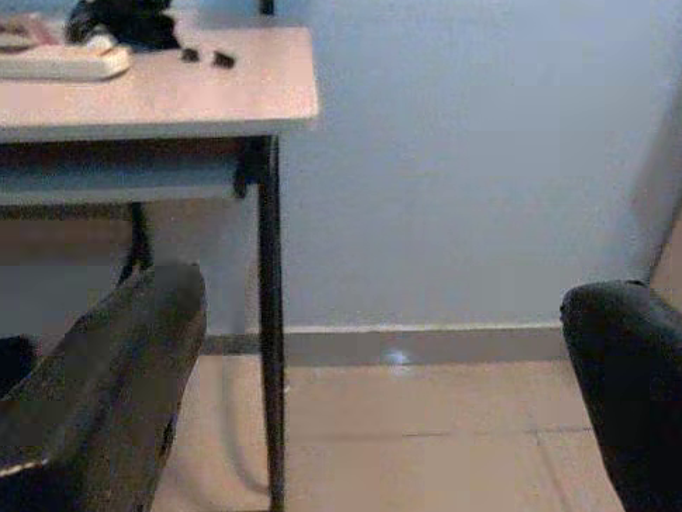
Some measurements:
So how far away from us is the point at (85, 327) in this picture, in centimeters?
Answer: Approximately 8 centimeters.
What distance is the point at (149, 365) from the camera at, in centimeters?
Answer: Approximately 7 centimeters.
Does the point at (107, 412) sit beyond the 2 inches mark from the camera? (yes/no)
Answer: Yes.
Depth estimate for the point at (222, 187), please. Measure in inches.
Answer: Approximately 21 inches.
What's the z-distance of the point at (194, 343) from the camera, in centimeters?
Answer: Approximately 10 centimeters.
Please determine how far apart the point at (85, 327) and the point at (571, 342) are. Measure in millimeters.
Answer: Approximately 77 millimeters.
